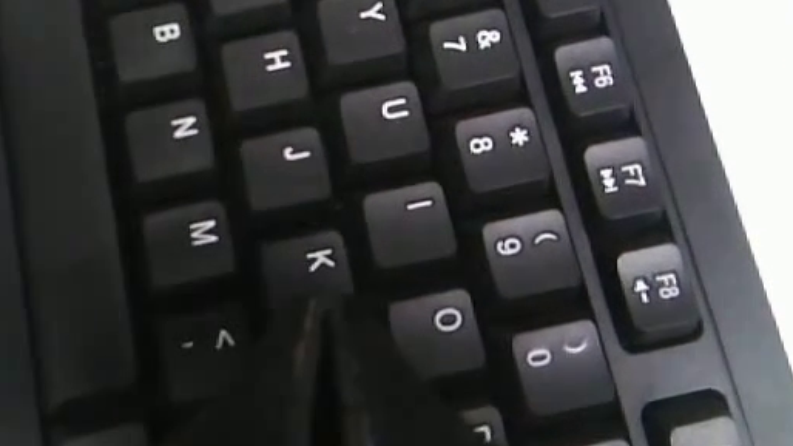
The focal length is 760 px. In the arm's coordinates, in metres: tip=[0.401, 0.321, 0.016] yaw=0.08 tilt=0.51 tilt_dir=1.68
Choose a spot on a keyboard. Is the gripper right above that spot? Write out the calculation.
Keyboard: pixel (249, 77)
Going straight down, the gripper lands at: (324, 385)
Gap right in the image: about -0.015 m
Gap up in the image: about 0.054 m
Image right, in the arm's axes = (cos(yaw), sin(yaw)) = (cos(0.08), sin(0.08)) = (0.997, 0.080)
Image up, in the arm's axes = (-sin(yaw), cos(yaw)) = (-0.080, 0.997)
Move = gap right * image right + gap up * image up = -0.015 * (0.997, 0.080) + 0.054 * (-0.080, 0.997) = (-0.019, 0.053) m
New position = tip + move = (0.401, 0.321) + (-0.019, 0.053) = (0.382, 0.374) m
Length of the move = sqrt((-0.019)^2 + 0.053^2) = 0.056 m
Lined up (within 0.02 m)? 0.056 >= 0.02, so no
